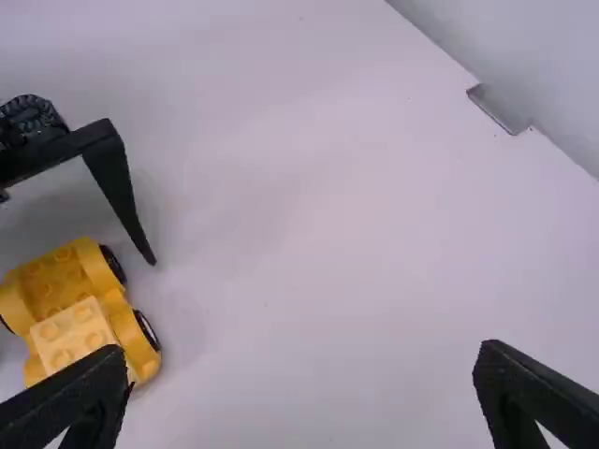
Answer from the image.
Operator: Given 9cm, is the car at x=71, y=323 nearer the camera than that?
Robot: no
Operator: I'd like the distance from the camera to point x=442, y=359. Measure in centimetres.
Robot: 23.4
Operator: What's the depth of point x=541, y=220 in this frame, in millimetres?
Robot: 298
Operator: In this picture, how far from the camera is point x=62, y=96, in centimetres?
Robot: 29.6
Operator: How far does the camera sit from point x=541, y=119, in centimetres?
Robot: 36.2
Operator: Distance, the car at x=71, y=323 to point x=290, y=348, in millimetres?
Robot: 120
